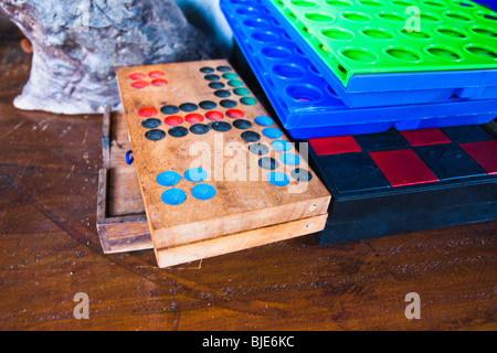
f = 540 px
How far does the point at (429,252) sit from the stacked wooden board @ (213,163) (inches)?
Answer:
Around 8.5 inches.
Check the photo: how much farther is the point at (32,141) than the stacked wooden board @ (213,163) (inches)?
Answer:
Around 5.5 inches.
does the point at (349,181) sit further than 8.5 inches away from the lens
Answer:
Yes.
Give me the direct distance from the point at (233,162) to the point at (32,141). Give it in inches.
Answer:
Around 10.5 inches.
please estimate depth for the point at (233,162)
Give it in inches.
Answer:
Around 18.0 inches.
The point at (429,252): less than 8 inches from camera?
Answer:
No.
